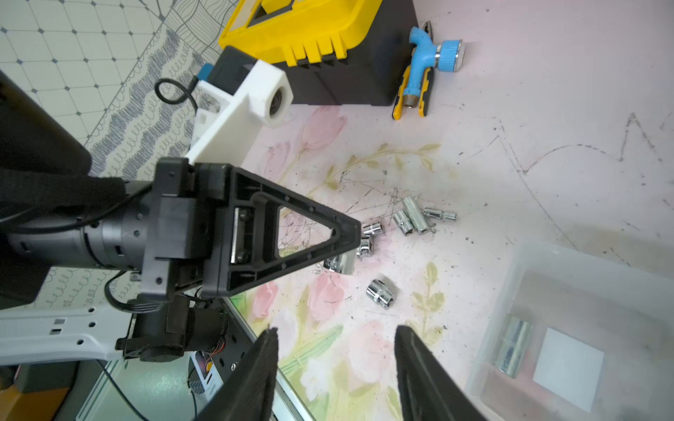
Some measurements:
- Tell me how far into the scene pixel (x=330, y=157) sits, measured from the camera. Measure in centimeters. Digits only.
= 44.4
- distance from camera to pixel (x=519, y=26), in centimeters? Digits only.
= 32.8
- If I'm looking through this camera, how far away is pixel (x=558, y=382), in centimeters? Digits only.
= 19.8
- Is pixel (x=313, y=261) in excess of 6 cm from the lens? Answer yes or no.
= yes
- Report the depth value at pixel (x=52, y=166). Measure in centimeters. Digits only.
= 11.5
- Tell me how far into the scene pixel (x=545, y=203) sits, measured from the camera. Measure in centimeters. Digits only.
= 24.6
